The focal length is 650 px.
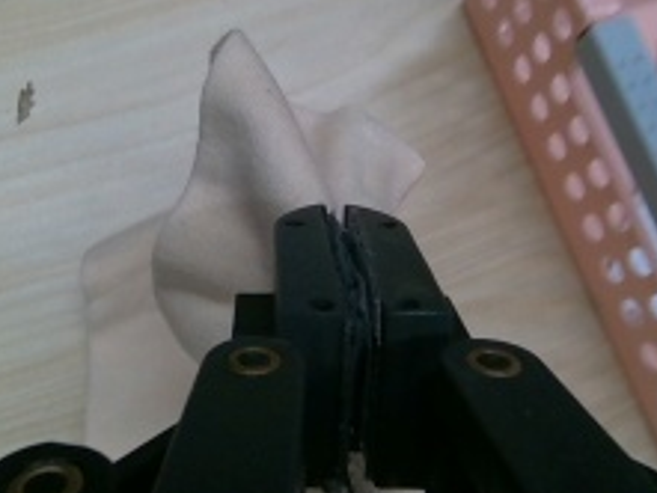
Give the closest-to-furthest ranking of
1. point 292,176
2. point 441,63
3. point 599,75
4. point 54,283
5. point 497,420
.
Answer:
point 497,420
point 292,176
point 599,75
point 54,283
point 441,63

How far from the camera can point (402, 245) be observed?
0.11m

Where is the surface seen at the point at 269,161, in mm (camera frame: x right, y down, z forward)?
(-13, -19, 140)

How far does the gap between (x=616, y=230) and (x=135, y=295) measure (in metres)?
0.16

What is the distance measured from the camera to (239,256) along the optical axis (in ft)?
0.51

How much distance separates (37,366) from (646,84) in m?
0.20

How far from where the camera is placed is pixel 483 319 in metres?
0.23

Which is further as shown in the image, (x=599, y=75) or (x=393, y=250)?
(x=599, y=75)

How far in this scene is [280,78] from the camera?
0.24 metres

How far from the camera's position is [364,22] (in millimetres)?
250

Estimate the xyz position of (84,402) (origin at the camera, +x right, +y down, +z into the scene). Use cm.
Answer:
(-8.1, 5.2, 20.8)

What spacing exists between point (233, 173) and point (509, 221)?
5.05 inches

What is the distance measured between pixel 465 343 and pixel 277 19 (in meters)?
0.20

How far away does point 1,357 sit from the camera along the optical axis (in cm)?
20.7

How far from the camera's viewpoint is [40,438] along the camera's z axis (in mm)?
204

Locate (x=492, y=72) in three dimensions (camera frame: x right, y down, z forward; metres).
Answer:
(0.062, -0.067, 0.250)

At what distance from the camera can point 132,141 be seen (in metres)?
0.23

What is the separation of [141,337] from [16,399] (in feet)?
0.15

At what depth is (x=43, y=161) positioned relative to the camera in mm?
222

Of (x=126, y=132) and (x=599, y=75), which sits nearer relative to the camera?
(x=599, y=75)

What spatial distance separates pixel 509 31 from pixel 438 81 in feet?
0.10

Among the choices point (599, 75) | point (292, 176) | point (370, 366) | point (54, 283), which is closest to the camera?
point (370, 366)

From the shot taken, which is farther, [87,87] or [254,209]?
[87,87]
